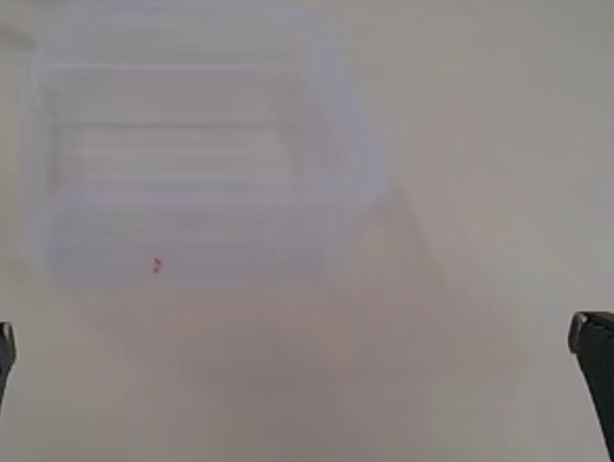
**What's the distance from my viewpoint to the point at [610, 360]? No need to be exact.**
Approximately 10 cm.

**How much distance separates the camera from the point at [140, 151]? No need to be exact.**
Approximately 29 cm.

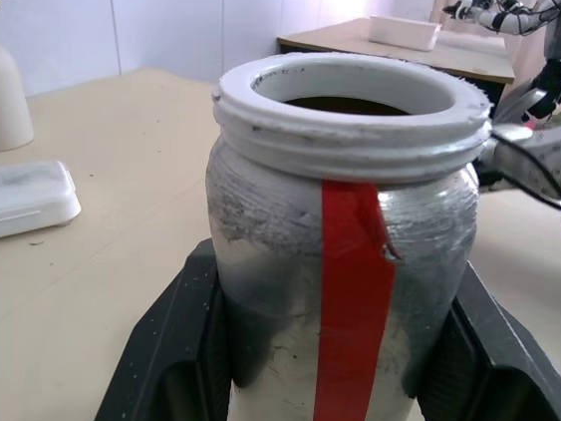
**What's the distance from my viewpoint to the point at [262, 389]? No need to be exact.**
Approximately 7 cm.

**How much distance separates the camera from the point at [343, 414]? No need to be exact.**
Approximately 7 cm.

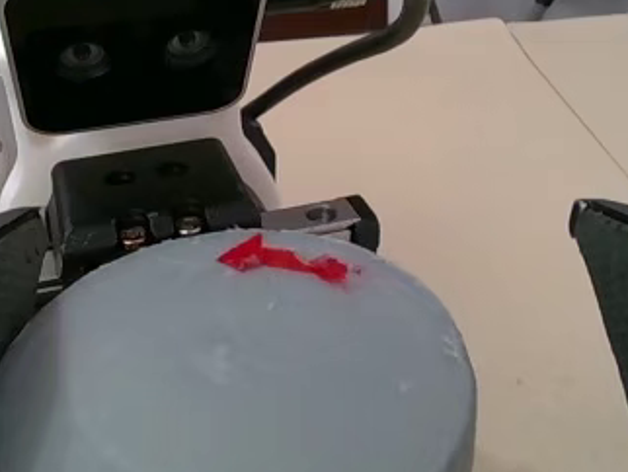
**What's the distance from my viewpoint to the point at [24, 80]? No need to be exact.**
Approximately 13 cm.

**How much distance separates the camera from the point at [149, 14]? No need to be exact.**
Approximately 12 cm.

